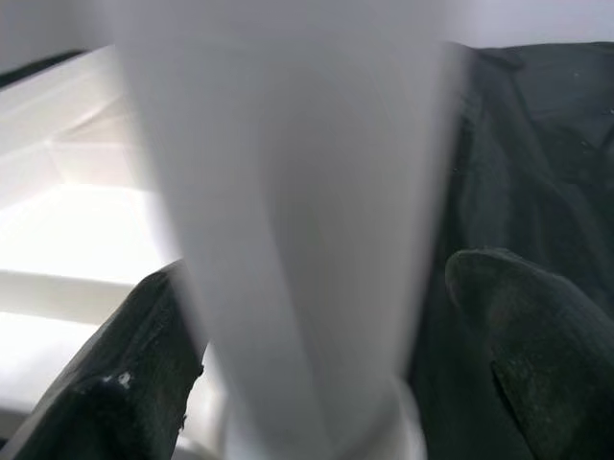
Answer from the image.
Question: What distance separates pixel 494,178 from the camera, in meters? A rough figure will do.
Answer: The camera is separated from pixel 494,178 by 0.21 m.

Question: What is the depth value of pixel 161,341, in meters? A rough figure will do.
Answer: The range from the camera to pixel 161,341 is 0.07 m.

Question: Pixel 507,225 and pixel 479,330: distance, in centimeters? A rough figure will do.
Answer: The Euclidean distance from pixel 507,225 to pixel 479,330 measures 12 cm.

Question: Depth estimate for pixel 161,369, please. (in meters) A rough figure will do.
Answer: Measured from the camera, pixel 161,369 is 0.07 m away.

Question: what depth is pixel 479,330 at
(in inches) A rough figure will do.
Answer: The estimated depth of pixel 479,330 from the camera is 3 in.

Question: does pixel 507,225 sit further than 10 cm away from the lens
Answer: yes

